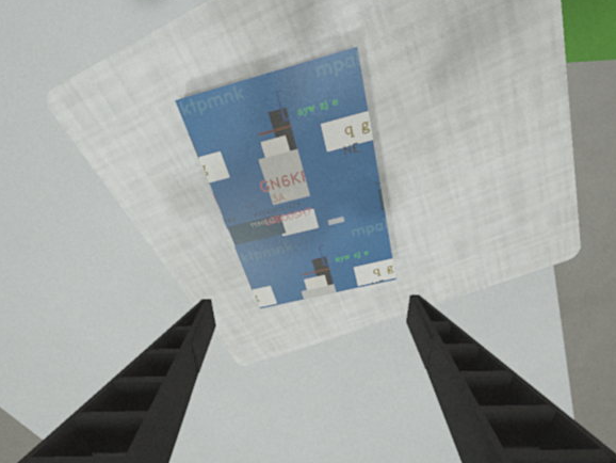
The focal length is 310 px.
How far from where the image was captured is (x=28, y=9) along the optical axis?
199 mm

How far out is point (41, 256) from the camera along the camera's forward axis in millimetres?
281

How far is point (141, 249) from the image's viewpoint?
0.279 m

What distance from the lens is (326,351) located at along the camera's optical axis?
1.105 feet

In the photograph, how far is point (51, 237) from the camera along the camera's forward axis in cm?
27.3

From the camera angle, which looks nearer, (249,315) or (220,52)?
(220,52)

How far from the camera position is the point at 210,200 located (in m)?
0.259

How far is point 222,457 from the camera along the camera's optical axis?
41.7 centimetres

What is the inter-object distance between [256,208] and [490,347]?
28.8 cm

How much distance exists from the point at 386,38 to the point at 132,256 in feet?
0.889

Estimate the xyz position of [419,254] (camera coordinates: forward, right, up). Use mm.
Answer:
(285, 101, -20)

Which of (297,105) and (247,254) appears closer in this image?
(297,105)

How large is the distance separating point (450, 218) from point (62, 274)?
35.4 centimetres

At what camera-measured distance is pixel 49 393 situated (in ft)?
1.180

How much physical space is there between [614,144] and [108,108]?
1344mm

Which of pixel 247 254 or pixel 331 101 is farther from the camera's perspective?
pixel 247 254

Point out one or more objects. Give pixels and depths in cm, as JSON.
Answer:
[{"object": "book", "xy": [295, 177], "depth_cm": 23.2}]

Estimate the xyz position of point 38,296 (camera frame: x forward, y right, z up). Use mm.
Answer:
(300, -258, -62)
